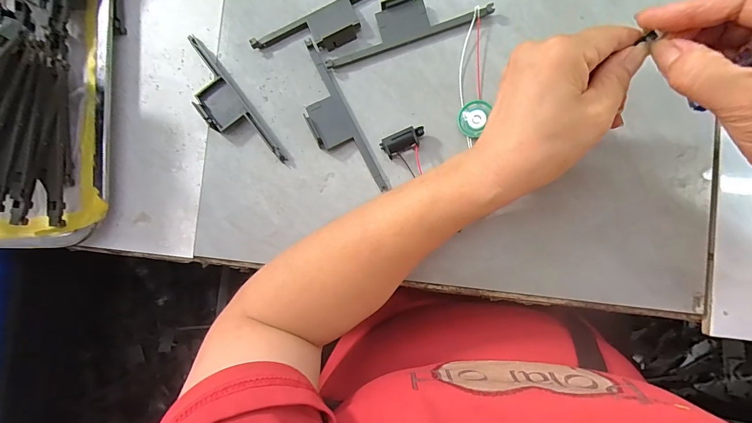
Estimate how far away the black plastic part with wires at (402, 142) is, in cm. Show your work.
Opposite edges: (381, 149), (424, 127)
Actual size ~ 3.8 cm
Size in pixels = sqrt((424 - 381)**2 + (149 - 127)**2) = 48 px
Focal length ~ 370 px
Depth = focal length * actual size / size in pixels = 370 * 3.8 / 48 = 29.3 cm
